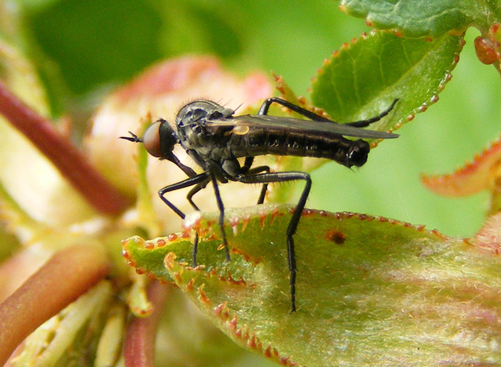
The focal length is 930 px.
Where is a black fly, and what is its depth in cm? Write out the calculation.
Pixel: (247, 143)
Opposite edges: (123, 137), (397, 135)
Apparent size = sqrt((397 - 123)^2 + (137 - 135)^2) = 274 px
Real size: about 1.1 cm
Depth = focal length * real size / apparent size = 930 * 1.1 / 274 = 3.7 cm
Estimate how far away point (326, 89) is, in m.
0.032
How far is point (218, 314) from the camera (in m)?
0.028
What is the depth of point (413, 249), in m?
0.029
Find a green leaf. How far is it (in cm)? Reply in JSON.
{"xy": [385, 77], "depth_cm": 3.1}
